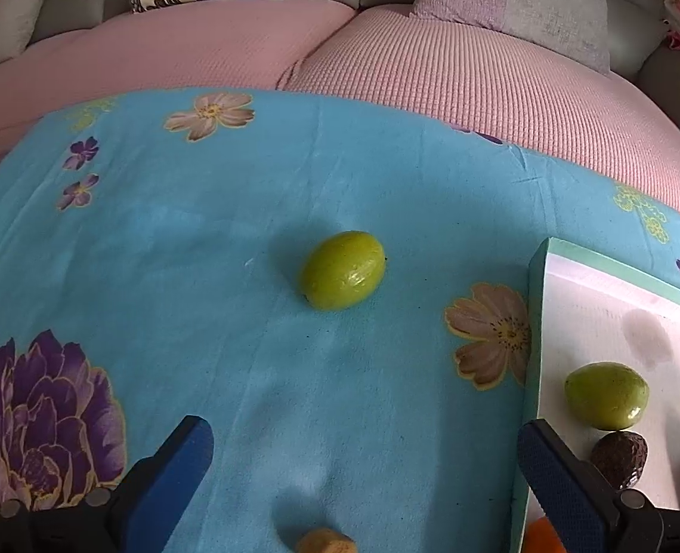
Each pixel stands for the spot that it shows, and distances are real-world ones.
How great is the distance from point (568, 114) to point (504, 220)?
262mm

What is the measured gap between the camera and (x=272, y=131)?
29.7 cm

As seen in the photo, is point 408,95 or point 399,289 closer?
point 399,289

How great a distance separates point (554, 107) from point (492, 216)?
26.2cm

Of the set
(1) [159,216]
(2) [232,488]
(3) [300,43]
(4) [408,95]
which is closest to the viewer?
(2) [232,488]

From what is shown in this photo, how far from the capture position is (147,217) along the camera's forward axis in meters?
0.240

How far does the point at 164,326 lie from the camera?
19.5cm

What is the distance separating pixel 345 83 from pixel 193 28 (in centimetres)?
33.4

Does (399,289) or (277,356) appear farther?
(399,289)

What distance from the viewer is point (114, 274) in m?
0.213

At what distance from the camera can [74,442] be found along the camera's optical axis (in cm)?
14.9

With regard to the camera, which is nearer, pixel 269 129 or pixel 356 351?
pixel 356 351

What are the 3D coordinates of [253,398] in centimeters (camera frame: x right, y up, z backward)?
(-4.5, -6.1, -17.5)

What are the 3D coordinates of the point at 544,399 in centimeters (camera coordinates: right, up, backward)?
(11.6, -6.8, -17.6)

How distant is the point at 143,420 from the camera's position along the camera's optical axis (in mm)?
162

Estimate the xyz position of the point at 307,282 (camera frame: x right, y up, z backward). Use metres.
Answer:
(-0.017, -0.003, -0.194)

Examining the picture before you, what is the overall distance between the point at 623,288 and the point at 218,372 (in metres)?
0.277

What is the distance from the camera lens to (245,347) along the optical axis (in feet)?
0.628

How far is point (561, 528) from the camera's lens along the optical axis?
0.064m

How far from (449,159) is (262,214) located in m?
0.159

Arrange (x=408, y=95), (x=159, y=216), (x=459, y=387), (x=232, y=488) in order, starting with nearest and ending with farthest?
(x=232, y=488) → (x=459, y=387) → (x=159, y=216) → (x=408, y=95)

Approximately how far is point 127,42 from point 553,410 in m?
0.767

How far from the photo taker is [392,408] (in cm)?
17.6
